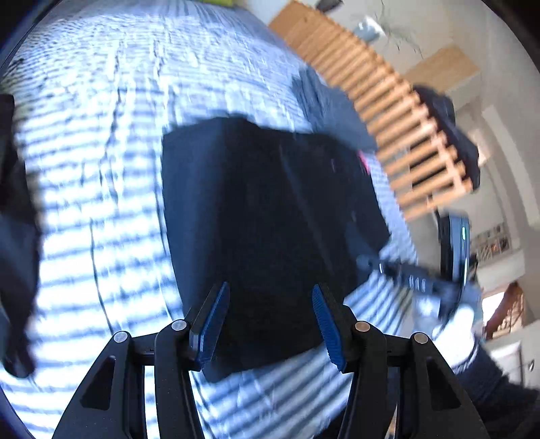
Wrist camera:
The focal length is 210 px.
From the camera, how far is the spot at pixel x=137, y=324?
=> It's roughly 0.128 m from the lens.
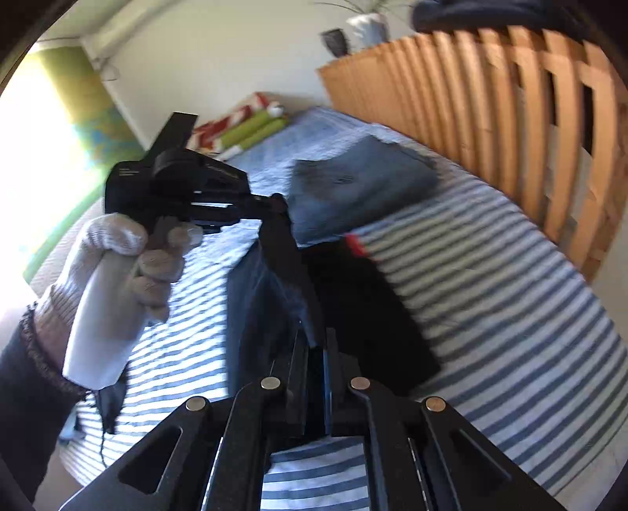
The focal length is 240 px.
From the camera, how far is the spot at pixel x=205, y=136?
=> It's roughly 1.297 m from the lens.
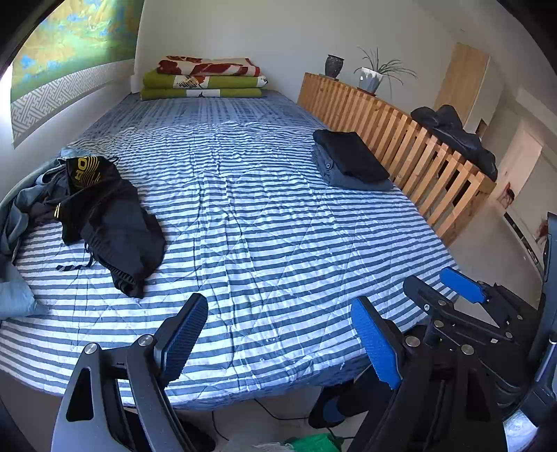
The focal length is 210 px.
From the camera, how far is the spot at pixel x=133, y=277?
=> It's roughly 0.307 m from the lens.
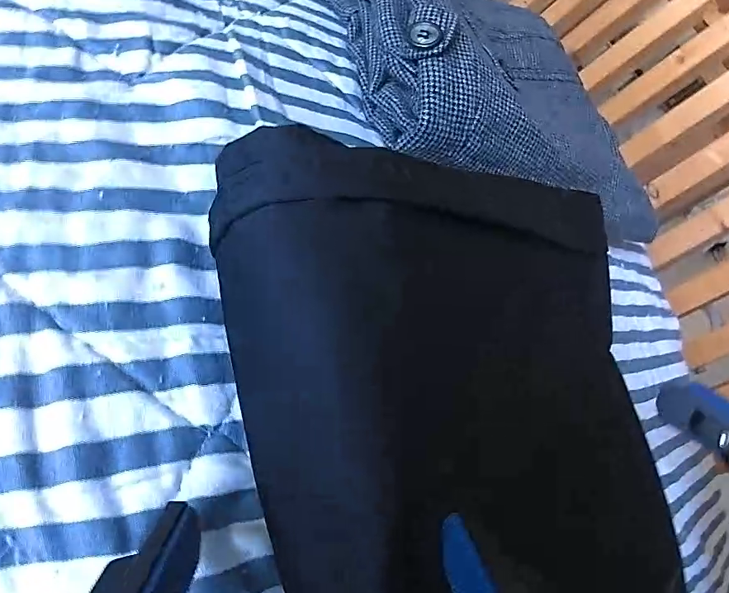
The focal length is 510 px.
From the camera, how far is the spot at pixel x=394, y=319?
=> It's roughly 0.148 m from the lens.
